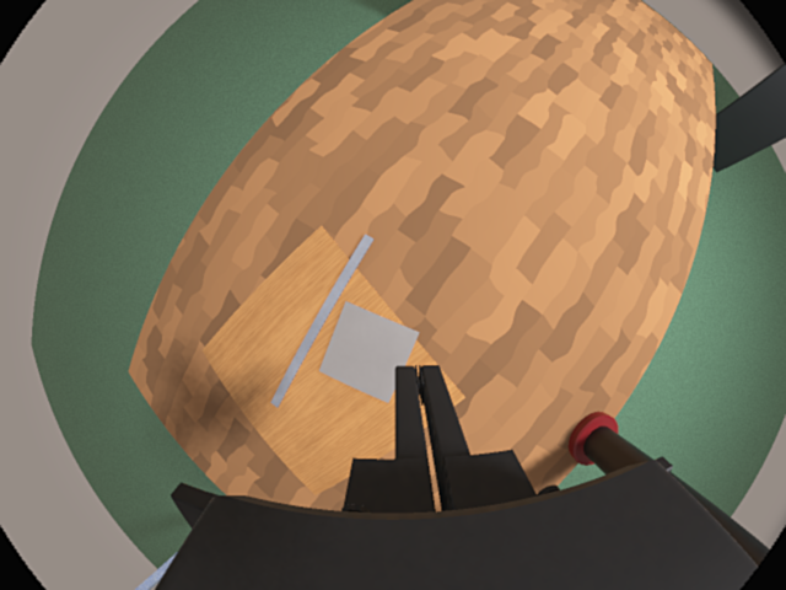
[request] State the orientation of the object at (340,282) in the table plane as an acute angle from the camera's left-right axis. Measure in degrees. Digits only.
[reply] 59
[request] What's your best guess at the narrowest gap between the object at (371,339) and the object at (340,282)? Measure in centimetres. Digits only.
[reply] 1.2
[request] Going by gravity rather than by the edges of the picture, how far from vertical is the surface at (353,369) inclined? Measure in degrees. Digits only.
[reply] 90
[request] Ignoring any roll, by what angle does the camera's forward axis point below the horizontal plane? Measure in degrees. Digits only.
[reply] 83
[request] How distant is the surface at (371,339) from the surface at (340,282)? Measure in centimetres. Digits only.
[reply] 8.9
